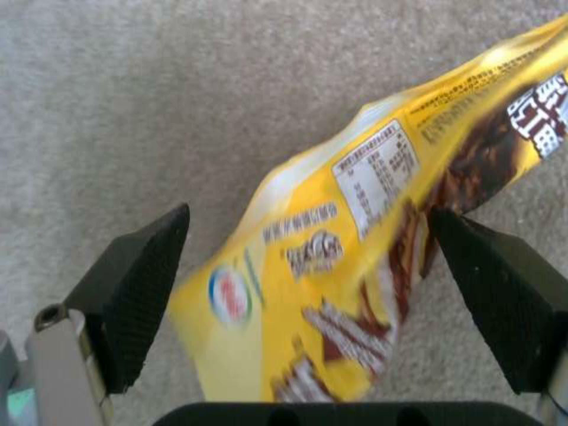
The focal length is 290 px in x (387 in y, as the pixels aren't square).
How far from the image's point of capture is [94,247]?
0.344m

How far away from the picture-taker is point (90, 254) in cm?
34.2
